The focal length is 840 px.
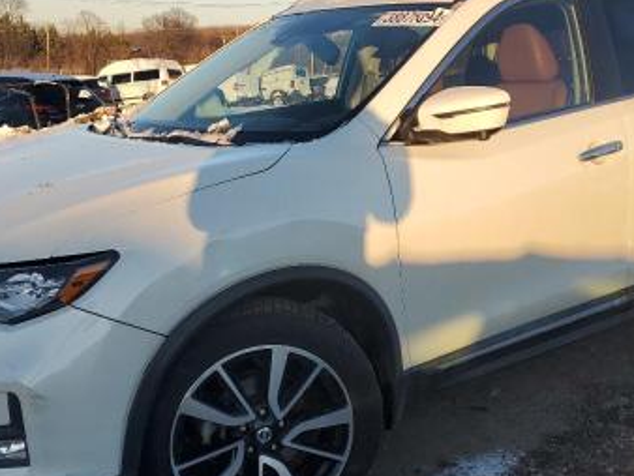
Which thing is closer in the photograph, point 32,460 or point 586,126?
point 32,460

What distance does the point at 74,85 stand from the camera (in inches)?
650

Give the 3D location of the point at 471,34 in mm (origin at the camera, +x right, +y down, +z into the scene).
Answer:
(572, -751, 3089)

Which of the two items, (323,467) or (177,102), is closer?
(323,467)

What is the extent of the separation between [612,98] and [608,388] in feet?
4.50

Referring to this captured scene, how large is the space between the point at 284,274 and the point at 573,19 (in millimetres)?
1786

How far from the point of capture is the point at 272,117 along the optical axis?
3111mm

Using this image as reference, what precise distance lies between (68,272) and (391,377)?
3.78ft

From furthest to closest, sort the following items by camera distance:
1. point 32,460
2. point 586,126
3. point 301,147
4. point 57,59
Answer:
1. point 57,59
2. point 586,126
3. point 301,147
4. point 32,460

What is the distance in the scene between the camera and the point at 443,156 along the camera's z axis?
2866mm

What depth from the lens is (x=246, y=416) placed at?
254 centimetres

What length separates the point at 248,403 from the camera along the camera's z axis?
2546 mm

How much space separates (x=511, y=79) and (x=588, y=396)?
1550mm

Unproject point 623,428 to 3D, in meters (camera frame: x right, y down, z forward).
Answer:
(1.30, 0.80, 3.48)

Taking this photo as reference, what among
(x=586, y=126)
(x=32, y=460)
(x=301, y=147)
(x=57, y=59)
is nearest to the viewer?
(x=32, y=460)

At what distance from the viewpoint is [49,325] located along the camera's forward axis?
220cm

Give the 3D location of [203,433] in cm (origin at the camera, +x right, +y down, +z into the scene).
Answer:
(-34, 59, 252)

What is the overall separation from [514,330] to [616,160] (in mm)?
825

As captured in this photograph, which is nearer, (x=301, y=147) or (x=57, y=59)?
(x=301, y=147)

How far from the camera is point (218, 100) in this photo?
11.6ft

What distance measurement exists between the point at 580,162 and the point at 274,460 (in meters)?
1.64

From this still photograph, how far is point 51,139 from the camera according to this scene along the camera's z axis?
3.51 meters

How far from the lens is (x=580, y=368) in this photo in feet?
13.5
